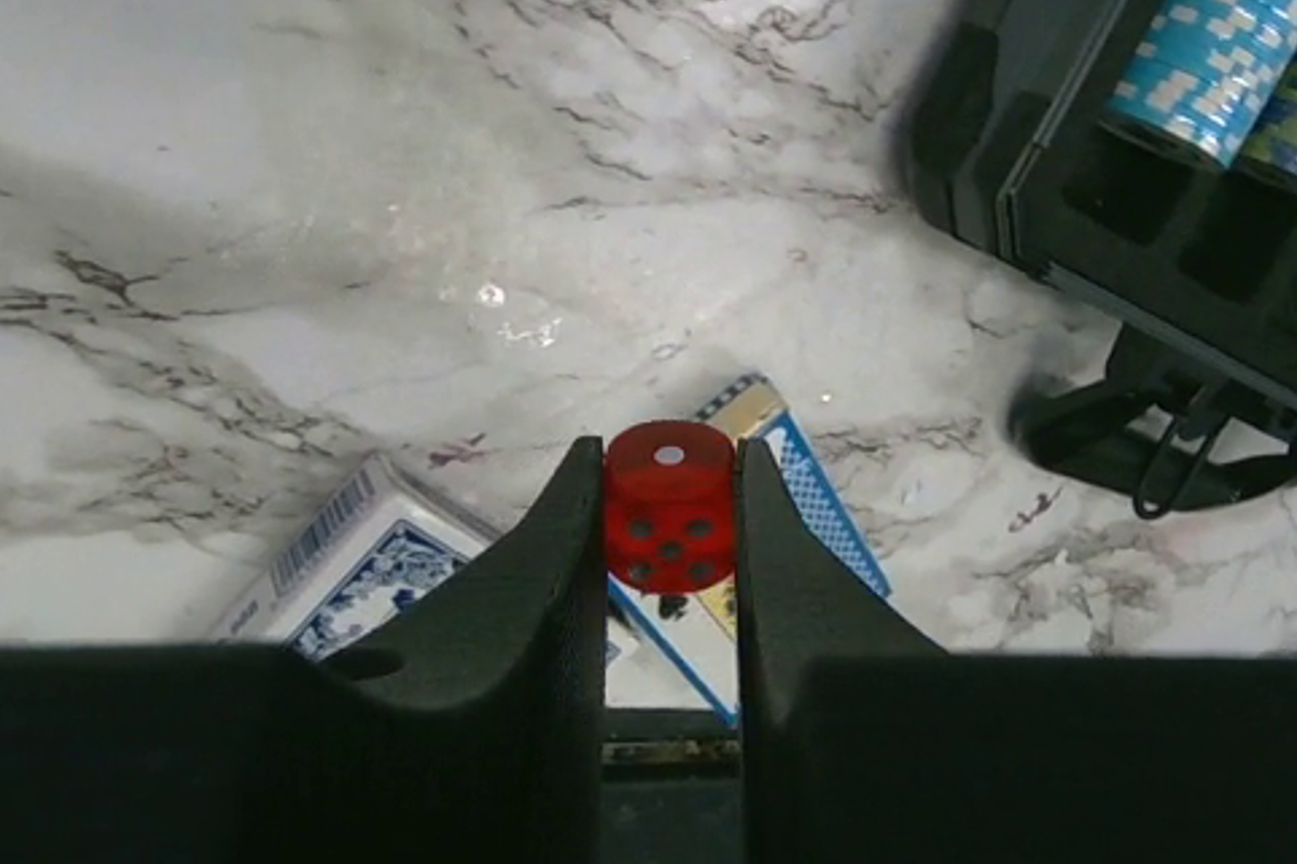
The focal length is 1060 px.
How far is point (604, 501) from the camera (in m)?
0.12
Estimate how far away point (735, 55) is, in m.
0.25
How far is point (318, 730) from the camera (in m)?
0.04
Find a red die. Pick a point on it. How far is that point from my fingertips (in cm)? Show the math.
Where the fingertips would meet: at (676, 461), depth: about 14.9 cm
Red die: at (671, 469), depth: about 13.3 cm
Ahead = object depth - fingertip depth = 13.3 - 14.9 = -1.6 cm
Right of the fingertips: about 0.0 cm
Down from the fingertips: about -0.1 cm
Straight-line distance = sqrt(ahead^2 + right^2 + down^2) = sqrt((-1.6)^2 + 0.0^2 + (-0.1)^2) = 1.6 cm
